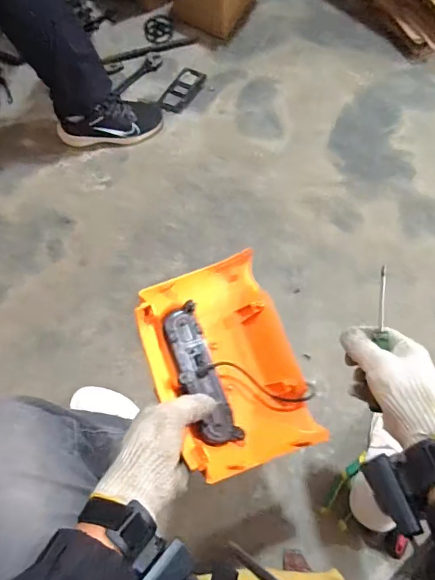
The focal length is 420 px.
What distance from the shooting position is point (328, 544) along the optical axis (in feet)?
2.507

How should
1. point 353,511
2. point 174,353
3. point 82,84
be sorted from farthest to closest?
point 82,84
point 353,511
point 174,353

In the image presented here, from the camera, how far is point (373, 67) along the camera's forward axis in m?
1.171

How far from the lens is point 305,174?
3.362ft

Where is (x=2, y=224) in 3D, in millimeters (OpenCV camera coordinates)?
(-510, -155, 1004)

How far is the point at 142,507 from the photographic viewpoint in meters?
0.366

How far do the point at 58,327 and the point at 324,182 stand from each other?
0.693 metres

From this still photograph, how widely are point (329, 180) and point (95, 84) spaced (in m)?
0.589

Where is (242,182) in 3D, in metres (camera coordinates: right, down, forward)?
(0.060, -0.261, 1.024)

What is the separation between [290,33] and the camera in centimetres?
120.6

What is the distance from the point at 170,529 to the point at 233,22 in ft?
4.030

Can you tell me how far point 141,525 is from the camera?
359mm

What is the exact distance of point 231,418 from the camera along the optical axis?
1.587 ft

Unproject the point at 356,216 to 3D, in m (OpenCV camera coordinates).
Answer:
(0.326, -0.172, 0.990)

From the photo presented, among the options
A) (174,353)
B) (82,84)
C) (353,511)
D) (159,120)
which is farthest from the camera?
(159,120)

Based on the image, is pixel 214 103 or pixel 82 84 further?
pixel 214 103

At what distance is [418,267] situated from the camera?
35.14 inches

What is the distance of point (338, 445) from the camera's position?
85.1cm

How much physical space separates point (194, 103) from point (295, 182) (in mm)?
344

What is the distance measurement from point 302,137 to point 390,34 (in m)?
0.463

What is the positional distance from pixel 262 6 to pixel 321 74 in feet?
0.880

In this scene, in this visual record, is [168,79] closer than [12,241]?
No
